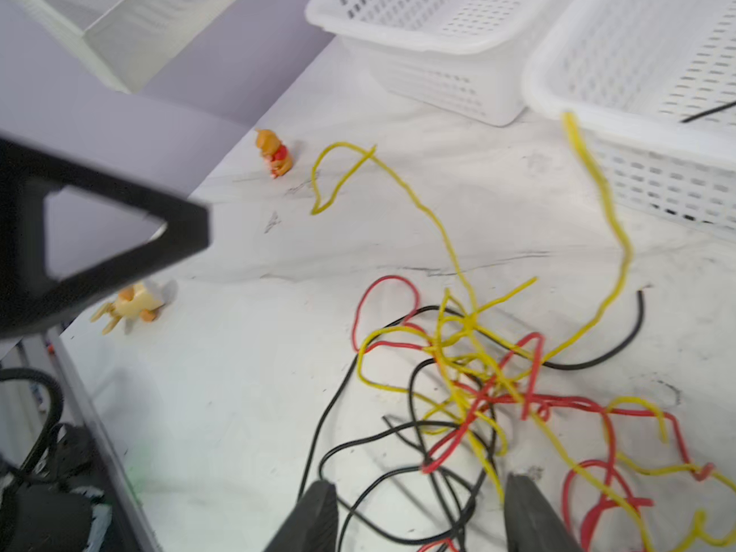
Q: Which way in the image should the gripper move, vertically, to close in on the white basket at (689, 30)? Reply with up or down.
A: up
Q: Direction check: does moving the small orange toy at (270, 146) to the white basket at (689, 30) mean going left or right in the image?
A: right
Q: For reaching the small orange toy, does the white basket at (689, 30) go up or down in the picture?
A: down
